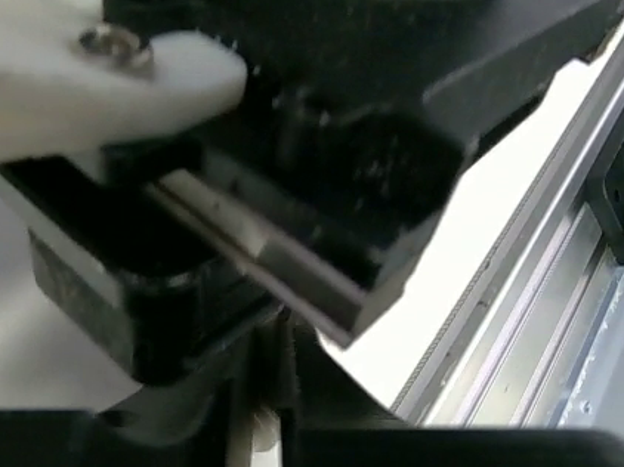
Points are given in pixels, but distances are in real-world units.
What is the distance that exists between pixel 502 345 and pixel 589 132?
141 millimetres

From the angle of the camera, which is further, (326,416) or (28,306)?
(28,306)

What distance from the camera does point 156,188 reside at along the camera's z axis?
0.049 m

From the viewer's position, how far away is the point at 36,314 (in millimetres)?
133

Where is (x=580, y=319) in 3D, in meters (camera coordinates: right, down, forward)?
(0.130, 0.042, 0.282)

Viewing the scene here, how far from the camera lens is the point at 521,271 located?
0.845 feet

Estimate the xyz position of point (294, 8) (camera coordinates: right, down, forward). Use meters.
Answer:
(-0.002, -0.020, 0.052)

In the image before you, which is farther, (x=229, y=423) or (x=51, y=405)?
(x=51, y=405)

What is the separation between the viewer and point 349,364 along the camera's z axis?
191 millimetres

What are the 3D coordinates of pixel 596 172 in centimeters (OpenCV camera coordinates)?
(14.6, -3.1, 30.0)

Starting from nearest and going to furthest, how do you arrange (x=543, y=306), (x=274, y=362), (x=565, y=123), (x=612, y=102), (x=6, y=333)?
(x=274, y=362)
(x=6, y=333)
(x=543, y=306)
(x=565, y=123)
(x=612, y=102)

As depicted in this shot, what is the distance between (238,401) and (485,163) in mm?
195

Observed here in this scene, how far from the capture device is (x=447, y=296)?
0.226 m

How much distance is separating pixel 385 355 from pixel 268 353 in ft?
0.331

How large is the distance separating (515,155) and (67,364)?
21.1 cm

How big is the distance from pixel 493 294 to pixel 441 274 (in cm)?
3.4

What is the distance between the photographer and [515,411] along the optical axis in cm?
24.2

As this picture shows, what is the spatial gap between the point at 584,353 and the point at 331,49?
0.273 m

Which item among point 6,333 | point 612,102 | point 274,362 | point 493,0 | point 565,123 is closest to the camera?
point 493,0

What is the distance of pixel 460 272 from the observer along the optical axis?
23.3 cm

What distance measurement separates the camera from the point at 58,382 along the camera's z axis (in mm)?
134

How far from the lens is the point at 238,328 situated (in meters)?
0.064

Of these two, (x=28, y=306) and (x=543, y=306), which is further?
(x=543, y=306)
